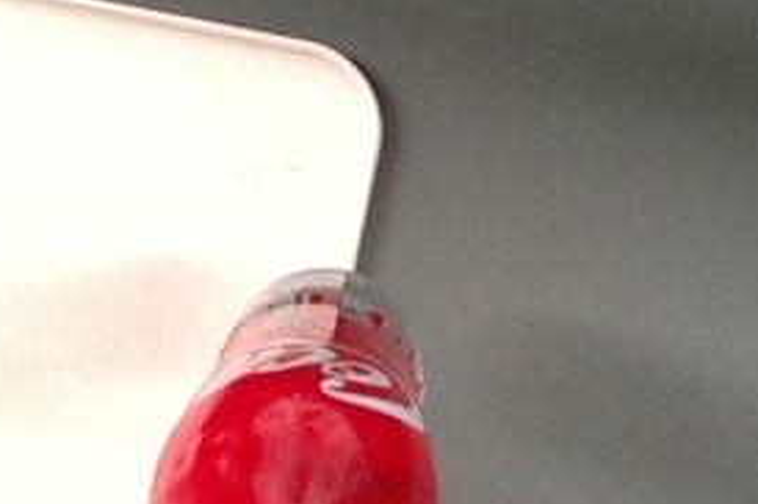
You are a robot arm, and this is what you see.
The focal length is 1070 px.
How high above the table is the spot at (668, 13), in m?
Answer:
It's 0.000 metres up.
